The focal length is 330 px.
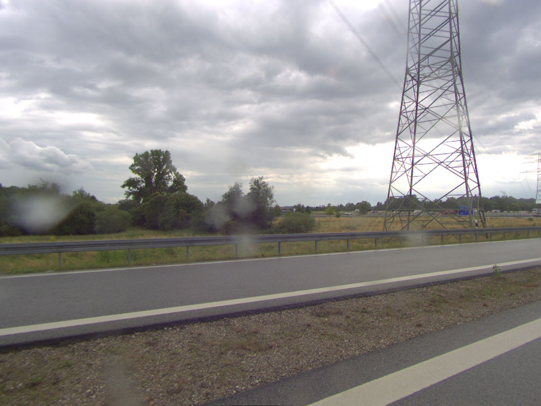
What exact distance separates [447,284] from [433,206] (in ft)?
121

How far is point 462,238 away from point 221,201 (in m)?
46.4

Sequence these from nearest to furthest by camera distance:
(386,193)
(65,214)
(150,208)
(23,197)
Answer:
(386,193) < (65,214) < (23,197) < (150,208)

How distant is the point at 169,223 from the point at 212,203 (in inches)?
462

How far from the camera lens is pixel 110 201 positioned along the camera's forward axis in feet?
226

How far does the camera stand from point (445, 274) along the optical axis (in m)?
8.24

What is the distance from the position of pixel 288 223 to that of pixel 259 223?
237 inches

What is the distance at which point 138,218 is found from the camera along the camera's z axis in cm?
7669

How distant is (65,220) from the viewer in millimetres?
58696

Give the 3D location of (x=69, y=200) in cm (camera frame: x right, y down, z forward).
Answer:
(-3741, -50, 6012)

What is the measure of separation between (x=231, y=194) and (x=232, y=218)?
9.61m

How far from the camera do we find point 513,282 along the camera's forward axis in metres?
7.63

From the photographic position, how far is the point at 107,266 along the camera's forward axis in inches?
369

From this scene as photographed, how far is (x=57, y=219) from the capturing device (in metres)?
56.3

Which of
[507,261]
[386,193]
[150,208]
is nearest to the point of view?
[507,261]

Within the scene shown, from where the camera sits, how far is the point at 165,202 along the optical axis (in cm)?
7132

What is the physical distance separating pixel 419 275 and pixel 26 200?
72.5 meters

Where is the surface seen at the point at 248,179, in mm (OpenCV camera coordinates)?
(-4099, -4119, 61061)

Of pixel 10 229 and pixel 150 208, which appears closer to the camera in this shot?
pixel 10 229

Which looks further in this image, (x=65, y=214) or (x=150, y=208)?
(x=150, y=208)

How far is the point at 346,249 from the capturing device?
13932 mm

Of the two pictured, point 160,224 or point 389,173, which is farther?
point 160,224

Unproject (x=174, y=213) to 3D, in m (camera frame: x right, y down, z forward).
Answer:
(-19.70, 2.11, 67.07)
